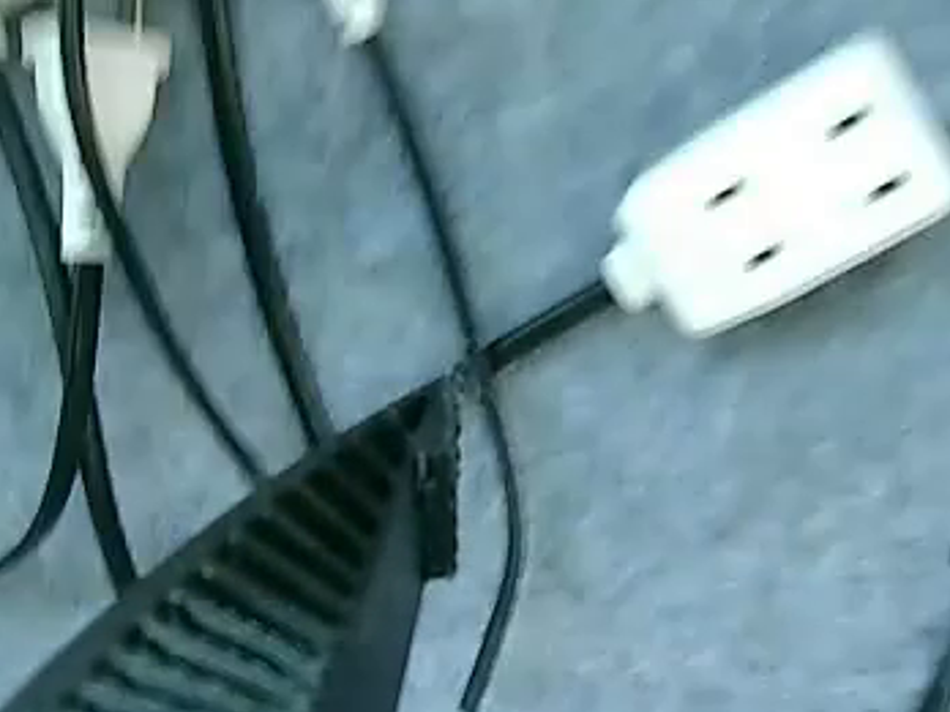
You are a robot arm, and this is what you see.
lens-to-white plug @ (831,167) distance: 207 millimeters
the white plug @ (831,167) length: 62 millimeters
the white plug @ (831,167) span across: 32 millimeters
